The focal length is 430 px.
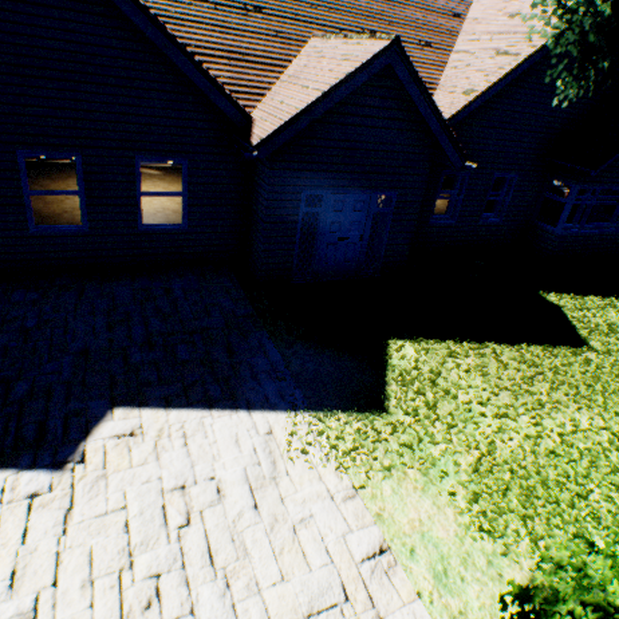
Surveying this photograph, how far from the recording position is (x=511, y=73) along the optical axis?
10.4 meters

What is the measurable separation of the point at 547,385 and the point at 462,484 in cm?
328

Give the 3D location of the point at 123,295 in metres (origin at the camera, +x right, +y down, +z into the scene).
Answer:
(-3.77, -0.32, 8.82)

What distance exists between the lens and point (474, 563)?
499 centimetres

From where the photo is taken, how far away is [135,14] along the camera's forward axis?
7.03 metres

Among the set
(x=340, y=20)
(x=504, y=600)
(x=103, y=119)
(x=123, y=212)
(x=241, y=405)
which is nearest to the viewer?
(x=504, y=600)

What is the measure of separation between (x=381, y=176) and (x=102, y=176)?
19.6 ft

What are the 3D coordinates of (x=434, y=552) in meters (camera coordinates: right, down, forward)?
(1.42, 2.72, 5.04)

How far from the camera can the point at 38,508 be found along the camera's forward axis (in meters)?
4.90

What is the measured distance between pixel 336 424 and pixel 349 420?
0.22 meters

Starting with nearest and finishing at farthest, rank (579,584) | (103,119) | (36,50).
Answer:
1. (579,584)
2. (36,50)
3. (103,119)

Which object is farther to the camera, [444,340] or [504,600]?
[444,340]

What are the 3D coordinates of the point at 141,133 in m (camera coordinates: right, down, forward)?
(-3.35, -3.54, 8.39)

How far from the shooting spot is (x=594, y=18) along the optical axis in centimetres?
480

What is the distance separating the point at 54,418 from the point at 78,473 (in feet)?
3.46

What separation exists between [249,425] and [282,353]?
5.97ft

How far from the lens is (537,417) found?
7.24 meters

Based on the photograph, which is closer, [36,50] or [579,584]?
[579,584]

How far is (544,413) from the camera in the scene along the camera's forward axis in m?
7.32

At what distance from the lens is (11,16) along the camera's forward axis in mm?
6754

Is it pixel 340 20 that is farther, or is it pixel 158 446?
pixel 340 20

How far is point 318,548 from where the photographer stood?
491cm

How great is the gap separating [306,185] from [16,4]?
5.73 meters
